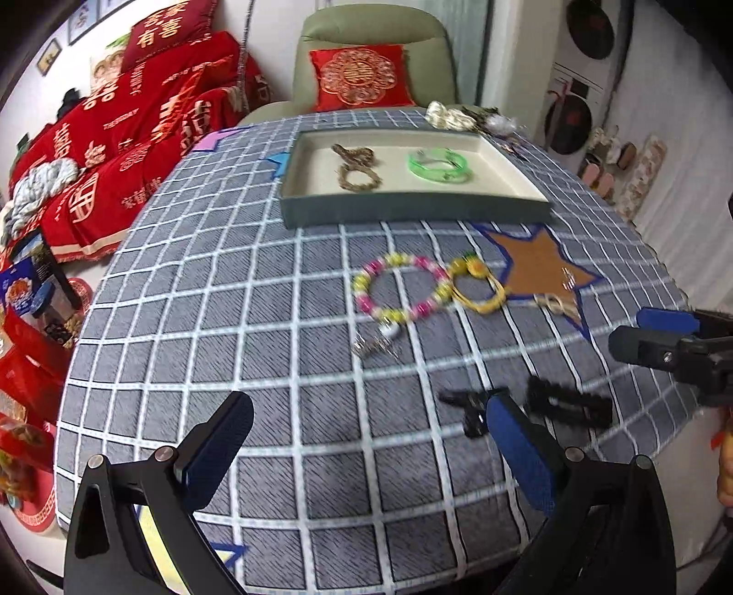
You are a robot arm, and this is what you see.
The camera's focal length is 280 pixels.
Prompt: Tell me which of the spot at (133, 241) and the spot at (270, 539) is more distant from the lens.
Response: the spot at (133, 241)

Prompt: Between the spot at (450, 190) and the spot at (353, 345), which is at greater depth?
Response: the spot at (450, 190)

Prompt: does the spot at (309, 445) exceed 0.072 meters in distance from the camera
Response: yes

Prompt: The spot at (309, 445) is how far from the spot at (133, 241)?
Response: 0.323 meters

